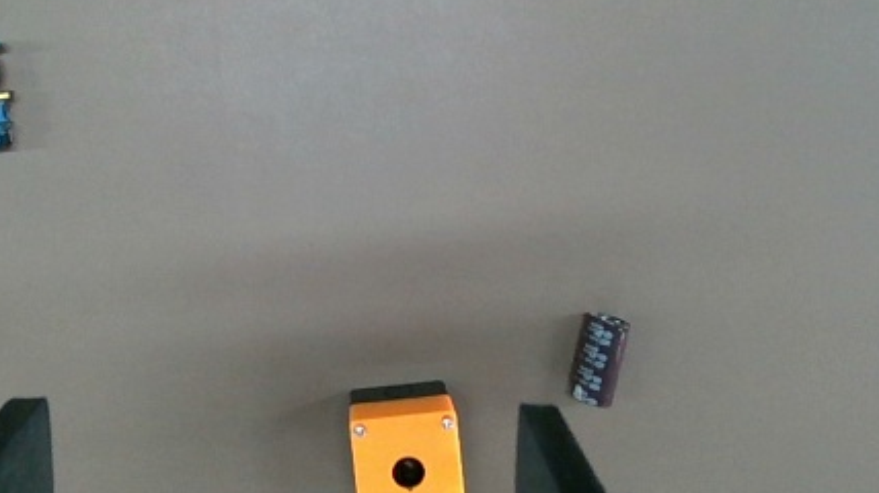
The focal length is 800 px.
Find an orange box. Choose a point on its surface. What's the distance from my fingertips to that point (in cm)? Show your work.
Where the fingertips would meet: at (291, 424), depth ≈ 16.4 cm
Orange box: at (405, 430), depth ≈ 53.2 cm
Forward = object depth - fingertip depth = 53.2 - 16.4 = 36.8 cm
Right of the fingertips ≈ 5.2 cm
Down from the fingertips ≈ 13.9 cm
Distance = √(forward² + right² + down²) = √(36.8² + 5.2² + 13.9²) = 39.7 cm
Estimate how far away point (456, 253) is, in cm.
59.0
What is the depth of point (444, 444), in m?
0.532
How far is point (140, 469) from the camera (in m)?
0.597
